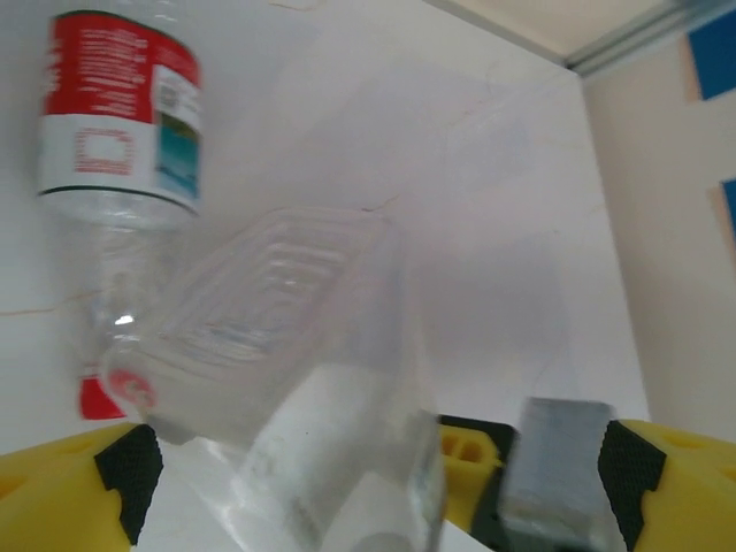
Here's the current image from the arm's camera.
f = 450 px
Q1. What's the range from the camera to the bottle near (114,127)? Give it in m.
A1. 0.206

Q2. Pick the nearer of the surface at (33,307) and the surface at (363,225).
A2. surface at (33,307)

Q3. distance camera the surface at (393,82)
Give it in m.
A3. 0.413

Q4. Is the red cap near (98,399) more distant from the camera than 0.35 m? True or false?
A4. false

Q5. Find the real distance, not the image one, between the surface at (393,82) and the bottle near (114,127). Give it in m.
A5. 0.273

Q6. Who is nearer to the camera, the surface at (230,251) or the surface at (24,234)?
A6. surface at (24,234)

Q7. So how far is the red cap near (98,399) from the surface at (24,234)? Give it in m.
A7. 0.095

Q8. Of the surface at (17,415) and the surface at (671,230), which has the smaller depth?
A8. surface at (17,415)

